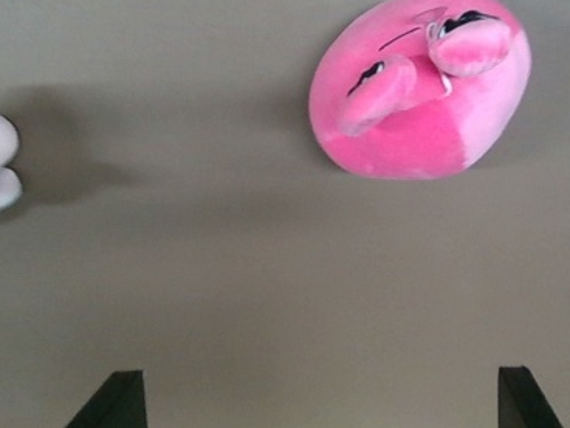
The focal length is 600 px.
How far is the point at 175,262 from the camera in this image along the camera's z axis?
0.65 metres

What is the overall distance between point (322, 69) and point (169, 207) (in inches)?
9.15

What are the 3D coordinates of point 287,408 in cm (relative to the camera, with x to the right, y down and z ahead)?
(0.5, 21.6, 69.5)

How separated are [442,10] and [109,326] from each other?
0.49 metres

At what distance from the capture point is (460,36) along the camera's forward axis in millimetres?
351

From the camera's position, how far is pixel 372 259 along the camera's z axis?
617 mm

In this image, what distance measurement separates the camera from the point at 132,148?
0.61 meters

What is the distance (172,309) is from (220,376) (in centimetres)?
9.4

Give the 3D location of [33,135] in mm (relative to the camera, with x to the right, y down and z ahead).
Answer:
(-248, -79, 626)

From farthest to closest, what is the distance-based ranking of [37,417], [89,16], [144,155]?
[37,417] > [144,155] > [89,16]

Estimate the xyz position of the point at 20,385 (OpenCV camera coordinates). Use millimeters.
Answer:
(-293, 190, 734)

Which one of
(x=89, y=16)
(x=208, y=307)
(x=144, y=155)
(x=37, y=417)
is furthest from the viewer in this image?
(x=37, y=417)

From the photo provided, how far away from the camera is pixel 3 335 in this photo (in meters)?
0.71

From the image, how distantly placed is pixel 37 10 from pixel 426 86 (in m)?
0.39

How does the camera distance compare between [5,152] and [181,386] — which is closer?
[5,152]

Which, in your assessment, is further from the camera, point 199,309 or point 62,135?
point 199,309

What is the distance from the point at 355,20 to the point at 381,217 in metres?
0.20

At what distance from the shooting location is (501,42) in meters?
0.35

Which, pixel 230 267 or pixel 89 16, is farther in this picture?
pixel 230 267

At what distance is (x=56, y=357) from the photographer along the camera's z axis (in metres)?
0.71

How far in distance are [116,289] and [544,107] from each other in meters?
0.48

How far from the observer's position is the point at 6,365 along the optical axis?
0.73m

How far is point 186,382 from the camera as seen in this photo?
0.70 m
